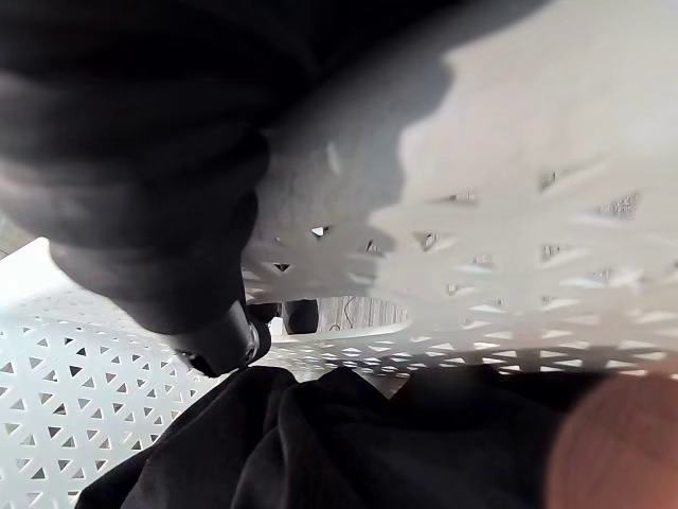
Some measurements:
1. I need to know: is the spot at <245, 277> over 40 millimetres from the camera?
yes
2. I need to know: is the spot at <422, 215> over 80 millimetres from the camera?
no
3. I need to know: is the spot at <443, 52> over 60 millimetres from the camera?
no
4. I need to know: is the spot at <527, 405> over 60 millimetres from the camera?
yes
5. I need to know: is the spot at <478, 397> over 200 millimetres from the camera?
no
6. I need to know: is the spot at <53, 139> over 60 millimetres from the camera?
no
